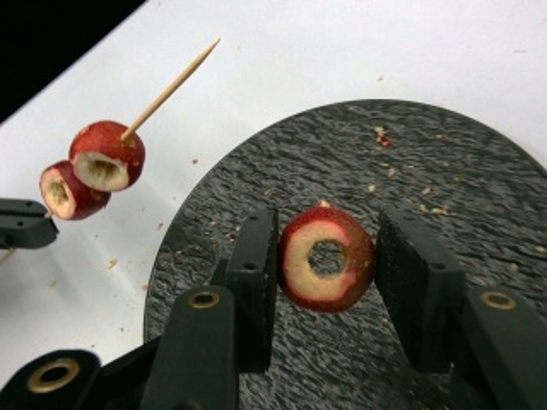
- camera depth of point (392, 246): 8.9 centimetres.
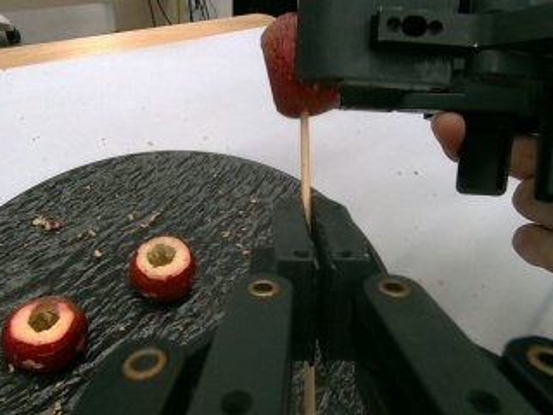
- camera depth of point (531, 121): 13.9 centimetres.
